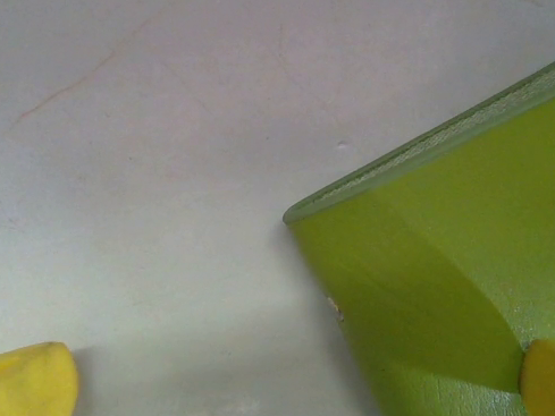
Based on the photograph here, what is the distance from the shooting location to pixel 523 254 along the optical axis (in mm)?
86

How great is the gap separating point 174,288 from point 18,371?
33mm

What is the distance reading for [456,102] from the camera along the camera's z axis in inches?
3.90

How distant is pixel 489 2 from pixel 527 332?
0.236ft

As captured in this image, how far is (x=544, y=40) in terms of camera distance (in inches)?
3.86

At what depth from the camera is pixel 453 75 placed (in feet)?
0.323

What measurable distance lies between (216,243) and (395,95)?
52 millimetres

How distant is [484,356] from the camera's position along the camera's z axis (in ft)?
0.292

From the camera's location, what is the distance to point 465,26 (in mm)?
97

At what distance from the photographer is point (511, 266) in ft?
0.284

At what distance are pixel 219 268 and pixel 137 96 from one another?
4.2 centimetres

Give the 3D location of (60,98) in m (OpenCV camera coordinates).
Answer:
(-0.047, -0.024, 0.097)

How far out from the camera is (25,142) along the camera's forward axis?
0.321 feet

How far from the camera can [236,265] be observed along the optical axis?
10.2cm

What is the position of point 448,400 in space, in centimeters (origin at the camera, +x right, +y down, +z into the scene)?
(3.5, 3.9, 9.0)

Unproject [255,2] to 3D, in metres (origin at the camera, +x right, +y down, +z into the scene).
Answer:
(-0.005, -0.045, 0.096)

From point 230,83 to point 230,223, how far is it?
0.031 m
